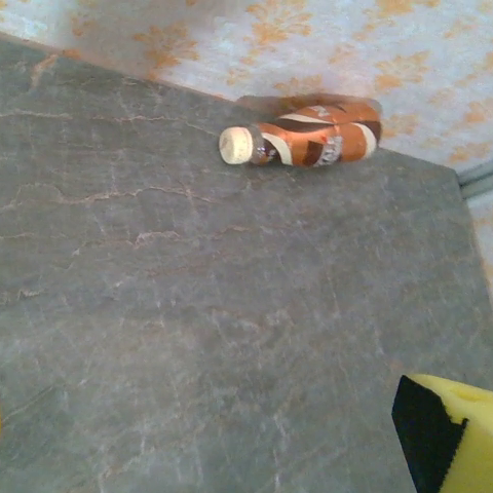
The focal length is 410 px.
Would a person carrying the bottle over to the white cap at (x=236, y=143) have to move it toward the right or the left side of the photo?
Left.
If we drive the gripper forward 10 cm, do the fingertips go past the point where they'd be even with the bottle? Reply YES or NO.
NO.
